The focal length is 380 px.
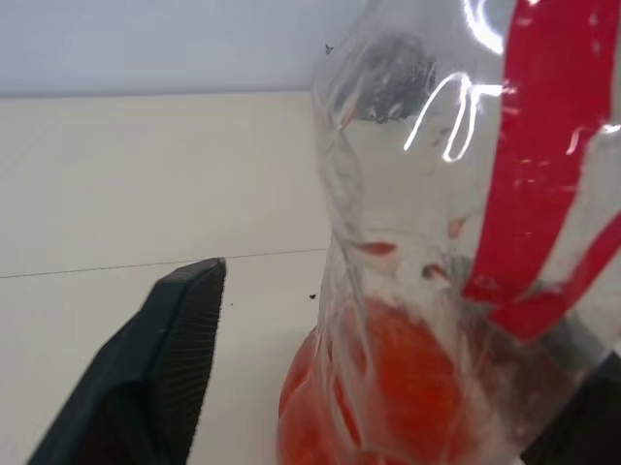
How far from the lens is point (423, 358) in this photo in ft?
0.305

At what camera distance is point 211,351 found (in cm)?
8.3

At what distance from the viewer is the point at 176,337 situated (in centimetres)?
6.7

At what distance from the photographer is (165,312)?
69 millimetres

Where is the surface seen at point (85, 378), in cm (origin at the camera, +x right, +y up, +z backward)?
(-3.6, -2.3, -6.0)

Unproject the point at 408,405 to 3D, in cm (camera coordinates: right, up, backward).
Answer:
(2.3, -4.0, -9.0)

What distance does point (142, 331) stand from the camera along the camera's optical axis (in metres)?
0.065

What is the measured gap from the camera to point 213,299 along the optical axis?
8.7cm

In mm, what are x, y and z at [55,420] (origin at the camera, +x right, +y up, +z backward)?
(-39, -29, -58)

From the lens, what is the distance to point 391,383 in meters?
0.095

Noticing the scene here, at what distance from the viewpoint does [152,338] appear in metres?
0.064

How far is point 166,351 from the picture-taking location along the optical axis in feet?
0.208
